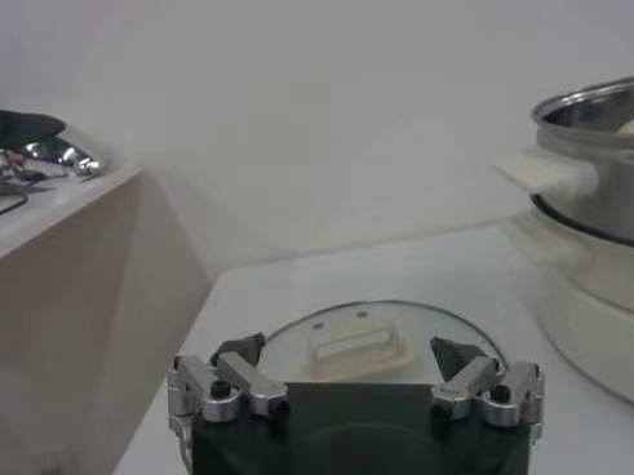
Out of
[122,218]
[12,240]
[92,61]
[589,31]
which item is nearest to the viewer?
[12,240]

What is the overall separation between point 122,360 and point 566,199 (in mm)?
809

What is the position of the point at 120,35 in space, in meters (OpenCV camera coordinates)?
(-0.275, -0.283, 0.603)

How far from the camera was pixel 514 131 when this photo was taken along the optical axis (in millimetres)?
618

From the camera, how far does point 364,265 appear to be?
63.4 centimetres

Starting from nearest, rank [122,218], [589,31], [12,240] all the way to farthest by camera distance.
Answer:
[12,240] < [589,31] < [122,218]

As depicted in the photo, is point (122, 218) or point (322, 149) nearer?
point (322, 149)

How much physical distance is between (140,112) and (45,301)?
1.325 ft

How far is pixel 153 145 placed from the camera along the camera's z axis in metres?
0.661

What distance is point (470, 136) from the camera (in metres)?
0.624

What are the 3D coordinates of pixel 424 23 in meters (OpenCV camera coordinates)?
(0.146, -0.290, 0.571)

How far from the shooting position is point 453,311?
491 millimetres

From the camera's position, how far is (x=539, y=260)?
12.61 inches

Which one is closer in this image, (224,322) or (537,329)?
(537,329)

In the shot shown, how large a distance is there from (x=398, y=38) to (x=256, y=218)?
1.126 feet

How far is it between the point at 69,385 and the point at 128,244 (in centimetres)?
35.8

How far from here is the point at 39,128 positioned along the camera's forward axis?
1.959 feet

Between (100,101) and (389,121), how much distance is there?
431 mm

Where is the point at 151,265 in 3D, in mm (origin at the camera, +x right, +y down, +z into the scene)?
(-285, 48, 744)

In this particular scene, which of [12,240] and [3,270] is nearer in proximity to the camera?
[12,240]

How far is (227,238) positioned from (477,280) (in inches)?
15.73

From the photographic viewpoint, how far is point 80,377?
0.851m

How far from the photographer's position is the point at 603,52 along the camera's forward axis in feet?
1.859
